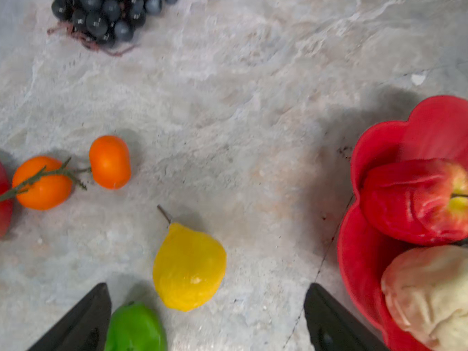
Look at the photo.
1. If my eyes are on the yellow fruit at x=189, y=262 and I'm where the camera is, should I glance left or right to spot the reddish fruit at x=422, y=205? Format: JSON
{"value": "right"}
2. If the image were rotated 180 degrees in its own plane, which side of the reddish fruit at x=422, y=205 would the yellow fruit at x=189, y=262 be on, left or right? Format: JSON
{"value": "right"}
